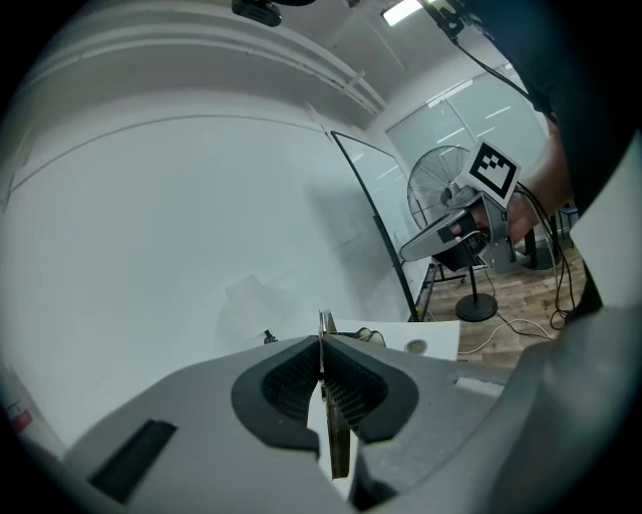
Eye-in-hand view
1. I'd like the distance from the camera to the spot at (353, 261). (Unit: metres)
Approximately 1.035 metres.
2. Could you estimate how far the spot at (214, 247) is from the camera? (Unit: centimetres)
About 54.9 centimetres.
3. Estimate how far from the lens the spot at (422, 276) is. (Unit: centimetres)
179.4 centimetres.
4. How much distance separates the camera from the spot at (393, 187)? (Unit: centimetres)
It's roughly 114.1 centimetres from the lens.
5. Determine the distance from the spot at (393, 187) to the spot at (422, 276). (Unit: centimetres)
They're about 130.2 centimetres apart.
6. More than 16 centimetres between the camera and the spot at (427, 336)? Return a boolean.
true
